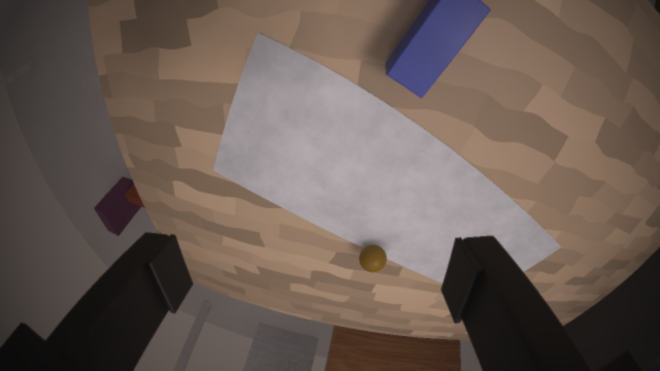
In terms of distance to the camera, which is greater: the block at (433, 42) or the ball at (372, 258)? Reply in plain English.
When the block at (433, 42) and the ball at (372, 258) are compared by camera distance, the farther is the ball.
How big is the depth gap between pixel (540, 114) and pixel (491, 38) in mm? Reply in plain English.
Pixel (540, 114) is more remote from the camera than pixel (491, 38) by 31 mm.
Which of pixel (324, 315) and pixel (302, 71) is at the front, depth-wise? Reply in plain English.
Of pixel (324, 315) and pixel (302, 71), the one in front from the camera's view is pixel (302, 71).
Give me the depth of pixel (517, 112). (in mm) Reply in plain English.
The photo places pixel (517, 112) at a depth of 224 mm.
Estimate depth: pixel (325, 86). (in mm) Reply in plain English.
The distance from the camera to pixel (325, 86) comes out to 252 mm.
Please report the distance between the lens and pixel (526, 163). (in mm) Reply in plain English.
The z-distance from the camera to pixel (526, 163) is 258 mm.
